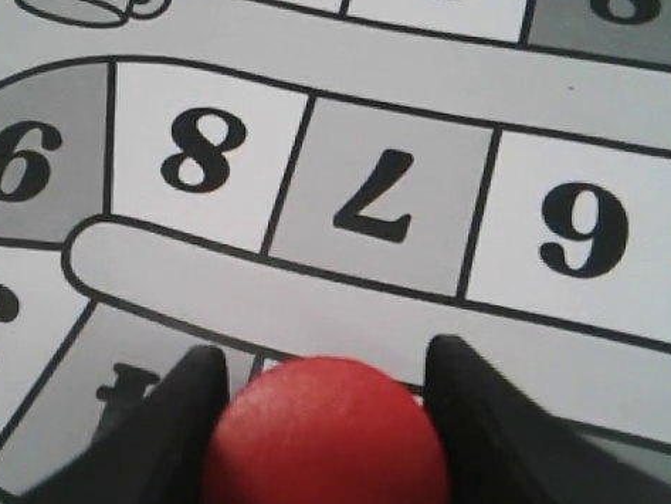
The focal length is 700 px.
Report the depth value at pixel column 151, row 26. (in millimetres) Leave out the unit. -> 185
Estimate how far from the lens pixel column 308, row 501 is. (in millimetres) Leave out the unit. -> 93
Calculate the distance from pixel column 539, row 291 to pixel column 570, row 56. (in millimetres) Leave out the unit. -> 62
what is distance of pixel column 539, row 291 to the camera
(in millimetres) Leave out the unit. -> 161
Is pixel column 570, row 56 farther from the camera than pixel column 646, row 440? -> Yep.
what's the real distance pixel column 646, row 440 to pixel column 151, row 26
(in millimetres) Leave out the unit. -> 155
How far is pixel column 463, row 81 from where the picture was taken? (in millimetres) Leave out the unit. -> 177
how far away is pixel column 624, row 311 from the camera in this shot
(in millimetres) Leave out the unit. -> 159
